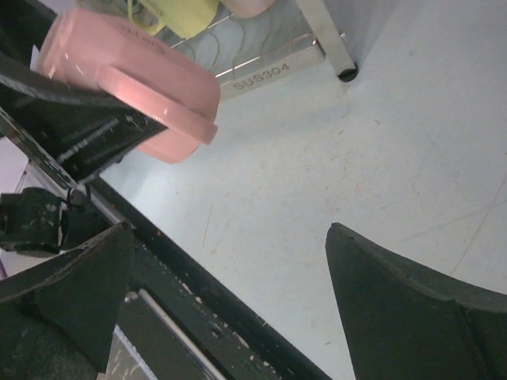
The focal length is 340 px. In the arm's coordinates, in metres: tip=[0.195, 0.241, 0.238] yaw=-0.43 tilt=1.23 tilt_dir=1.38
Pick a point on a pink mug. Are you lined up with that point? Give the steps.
Pink mug: at (100, 55)
Where the gripper would land if lowered straight down: (361, 258)
Error right in the picture: about -0.077 m
Error up in the picture: about 0.106 m
Picture right, in the arm's axes = (cos(yaw), sin(yaw)) = (cos(-0.43), sin(-0.43)) = (0.909, -0.417)
Picture up, in the arm's axes = (-sin(yaw), cos(yaw)) = (0.417, 0.909)
Move = error right * picture right + error up * picture up = -0.077 * (0.909, -0.417) + 0.106 * (0.417, 0.909) = (-0.026, 0.128) m
Goal = tip + move = (0.195, 0.241) + (-0.026, 0.128) = (0.169, 0.369) m
Length of the move = sqrt((-0.026)^2 + 0.128^2) = 0.131 m
Lined up (within 0.02 m)? 0.131 >= 0.02, so no
